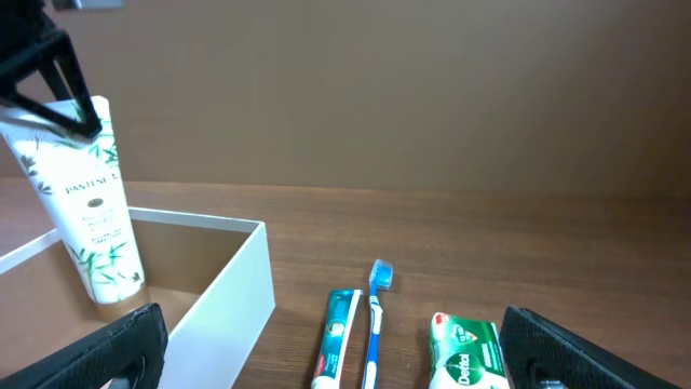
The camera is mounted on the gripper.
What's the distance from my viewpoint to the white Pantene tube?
Around 28.5 cm.
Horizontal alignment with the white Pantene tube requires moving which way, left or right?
Left.
